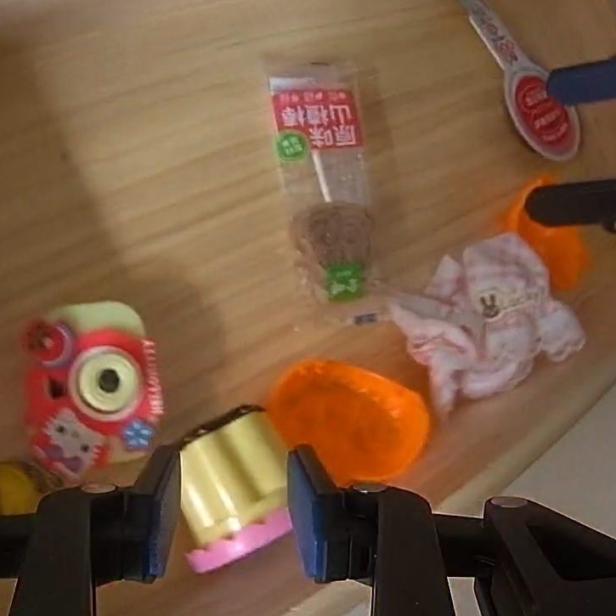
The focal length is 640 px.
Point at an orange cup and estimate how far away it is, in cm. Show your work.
Position in the image: (348, 416)
Endpoints: (276, 382), (417, 460)
Span in the image = sqrt((417 - 276)^2 + (460 - 382)^2) = 161 px
Physical span: about 5.9 cm
Distance = focal length * physical span / span in the image = 640 * 5.9 / 161 = 23.5 cm
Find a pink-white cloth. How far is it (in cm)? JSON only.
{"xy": [484, 324], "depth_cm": 24.3}
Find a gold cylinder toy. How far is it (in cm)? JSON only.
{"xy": [229, 471], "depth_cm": 18.9}
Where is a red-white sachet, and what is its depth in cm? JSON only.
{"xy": [523, 82], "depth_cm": 31.2}
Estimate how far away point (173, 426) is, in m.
0.23
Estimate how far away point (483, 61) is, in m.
0.31
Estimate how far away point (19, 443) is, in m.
0.21
